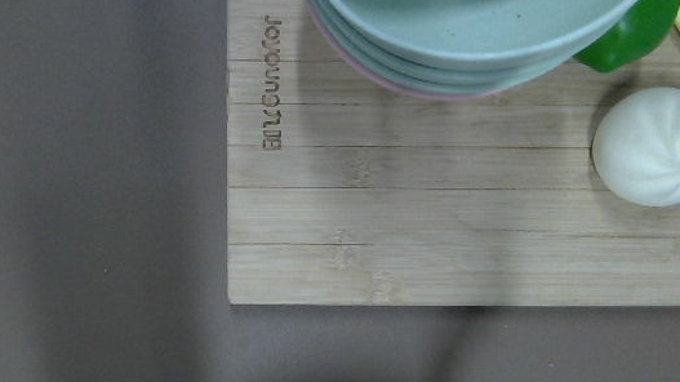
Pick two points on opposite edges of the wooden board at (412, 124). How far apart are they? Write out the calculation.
True size: about 19.9 cm
Opposite edges: (227, 124), (595, 124)
Size in the image = 595 - 227 = 368 px
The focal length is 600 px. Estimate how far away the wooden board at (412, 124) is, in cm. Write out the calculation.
Depth = focal length * true size / size in the image = 600 * 19.9 / 368 = 32.4 cm
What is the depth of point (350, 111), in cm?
32.3
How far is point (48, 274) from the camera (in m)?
0.341
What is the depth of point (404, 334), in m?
0.339
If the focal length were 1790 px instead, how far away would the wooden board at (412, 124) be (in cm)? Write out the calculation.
Depth = focal length * true size / size in the image = 1790 * 19.9 / 368 = 96.8 cm
